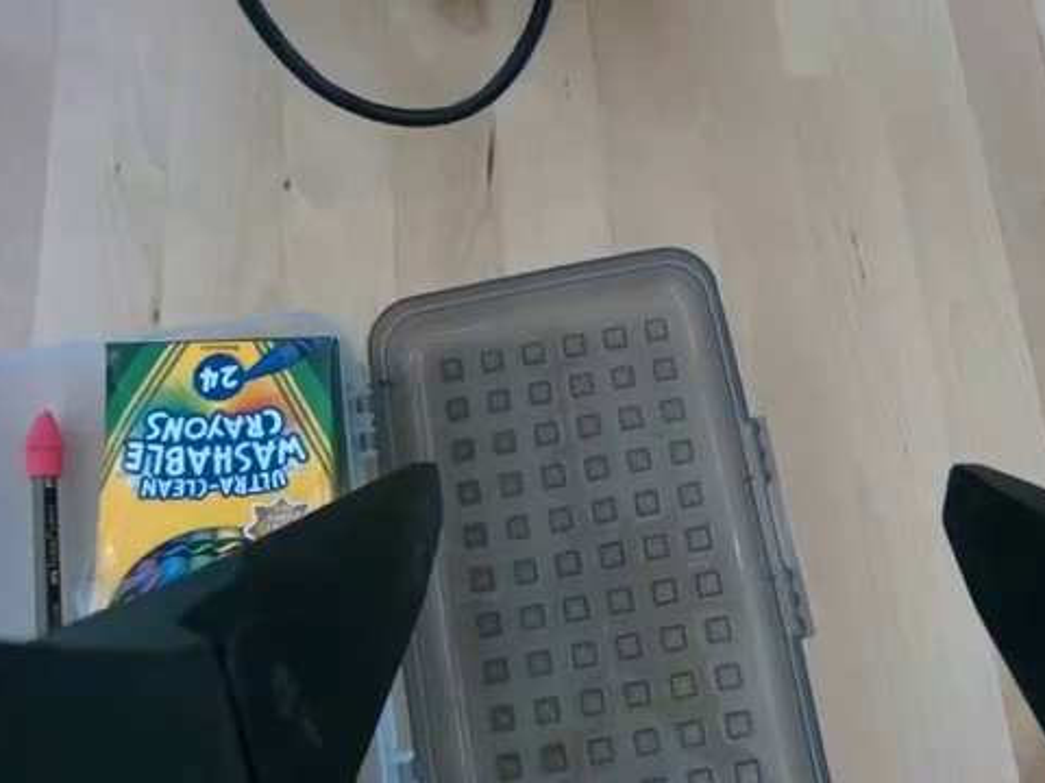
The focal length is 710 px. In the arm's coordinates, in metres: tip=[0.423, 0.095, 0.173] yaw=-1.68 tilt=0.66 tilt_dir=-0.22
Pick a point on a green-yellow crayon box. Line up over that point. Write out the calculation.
Green-yellow crayon box: pixel (216, 444)
Spot straight below the gripper: (604, 567)
Error right in the picture ≈ -0.129 m
Error up in the picture ≈ 0.034 m
Picture right, in the arm's axes = (cos(yaw), sin(yaw)) = (cos(-1.68), sin(-1.68)) = (-0.109, -0.994)
Picture up, in the arm's axes = (-sin(yaw), cos(yaw)) = (0.994, -0.109)
Move = error right × picture right + error up × picture up = -0.129 × (-0.109, -0.994) + 0.034 × (0.994, -0.109) = (0.048, 0.125) m
Goal = tip + move = (0.423, 0.095) + (0.048, 0.125) = (0.471, 0.220) m
Length of the move = √(0.048² + 0.125²) = 0.134 m
Lined up to begin with (within 0.02 m)? 0.134 ≥ 0.02, so no
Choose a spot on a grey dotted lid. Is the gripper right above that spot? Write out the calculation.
Grey dotted lid: pixel (599, 523)
Spot straight below the gripper: (604, 567)
Error right in the picture ≈ -0.003 m
Error up in the picture ≈ 0.017 m
Picture right, in the arm's axes = (cos(yaw), sin(yaw)) = (cos(-1.68), sin(-1.68)) = (-0.109, -0.994)
Picture up, in the arm's axes = (-sin(yaw), cos(yaw)) = (0.994, -0.109)
Move = error right × picture right + error up × picture up = -0.003 × (-0.109, -0.994) + 0.017 × (0.994, -0.109) = (0.017, 0.001) m
Goal = tip + move = (0.423, 0.095) + (0.017, 0.001) = (0.440, 0.096) m
Length of the move = √(0.017² + 0.001²) = 0.017 m
Lined up (within 0.02 m)? 0.017 < 0.02, so yes
